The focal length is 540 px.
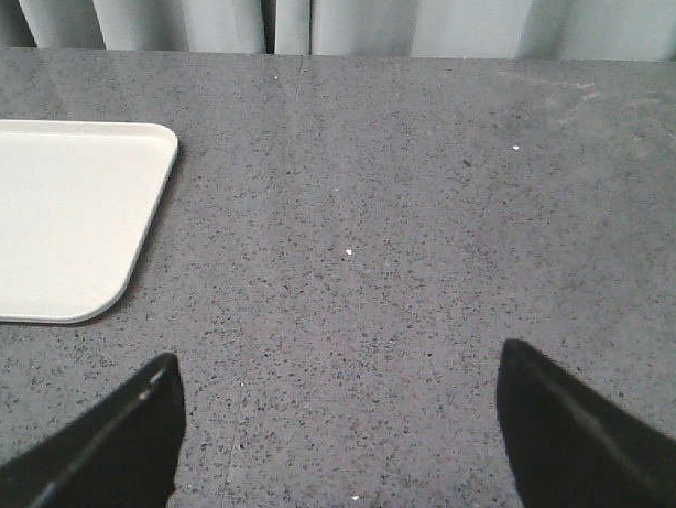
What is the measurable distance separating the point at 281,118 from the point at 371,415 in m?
0.321

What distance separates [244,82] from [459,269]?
0.325 m

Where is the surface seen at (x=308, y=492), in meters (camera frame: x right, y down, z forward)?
(-0.016, 0.130, 0.302)

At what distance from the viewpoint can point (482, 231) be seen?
43.5 centimetres

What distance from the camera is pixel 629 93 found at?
0.572 metres

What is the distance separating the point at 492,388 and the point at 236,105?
0.374m

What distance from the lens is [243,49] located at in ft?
2.057

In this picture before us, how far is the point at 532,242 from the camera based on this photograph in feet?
1.401

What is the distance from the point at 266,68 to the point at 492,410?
1.438 ft

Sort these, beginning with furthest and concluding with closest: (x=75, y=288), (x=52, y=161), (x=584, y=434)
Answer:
(x=52, y=161), (x=75, y=288), (x=584, y=434)

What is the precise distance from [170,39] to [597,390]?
589mm

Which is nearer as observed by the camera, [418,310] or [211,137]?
[418,310]

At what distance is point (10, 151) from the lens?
19.53 inches

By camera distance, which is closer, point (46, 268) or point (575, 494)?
point (575, 494)

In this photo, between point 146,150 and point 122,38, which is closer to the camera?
point 146,150

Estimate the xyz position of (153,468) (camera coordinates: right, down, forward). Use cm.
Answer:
(-3.2, 3.7, 9.6)

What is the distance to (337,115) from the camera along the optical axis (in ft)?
1.779

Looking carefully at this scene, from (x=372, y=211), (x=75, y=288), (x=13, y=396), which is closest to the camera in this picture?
(x=13, y=396)

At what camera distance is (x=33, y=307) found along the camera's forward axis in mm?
379

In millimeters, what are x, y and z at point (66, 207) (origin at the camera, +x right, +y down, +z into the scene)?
(-223, -38, 448)

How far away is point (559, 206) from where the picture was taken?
45.5 cm

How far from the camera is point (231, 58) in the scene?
2.016ft

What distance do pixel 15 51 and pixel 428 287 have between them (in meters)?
0.557
